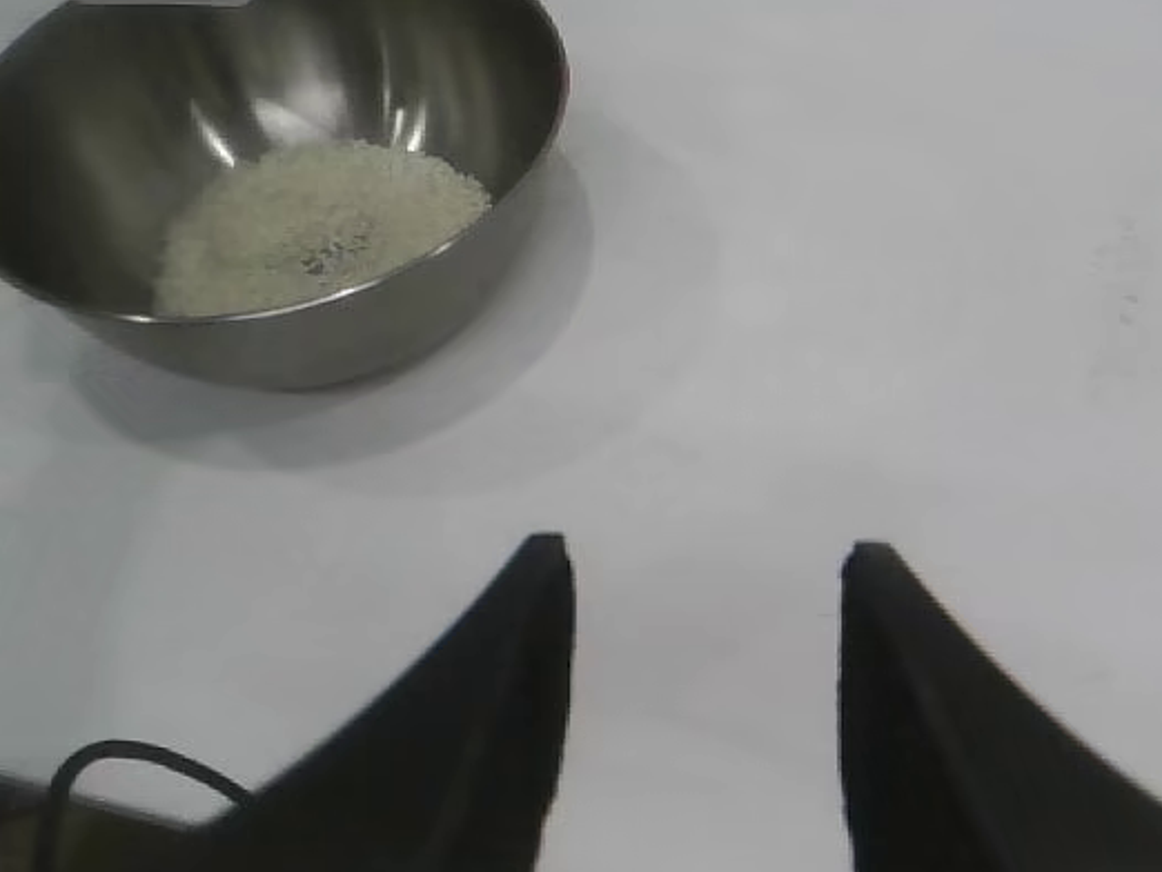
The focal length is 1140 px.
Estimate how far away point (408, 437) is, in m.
0.396
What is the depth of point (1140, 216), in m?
0.466
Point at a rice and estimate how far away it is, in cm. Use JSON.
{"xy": [297, 225], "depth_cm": 46.1}
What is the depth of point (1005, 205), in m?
0.472
